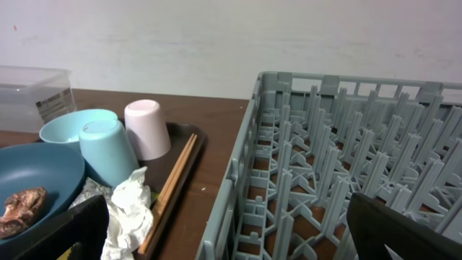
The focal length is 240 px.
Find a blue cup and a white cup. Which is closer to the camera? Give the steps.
Blue cup: at (108, 154), depth ≈ 30.8 cm
White cup: at (145, 120), depth ≈ 35.7 cm
Depths: 30.8 < 35.7
Closer to the camera: blue cup
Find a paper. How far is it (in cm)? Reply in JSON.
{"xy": [128, 198], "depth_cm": 27.5}
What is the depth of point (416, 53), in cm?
50.7
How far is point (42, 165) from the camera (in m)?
0.348
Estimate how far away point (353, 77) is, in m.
0.459
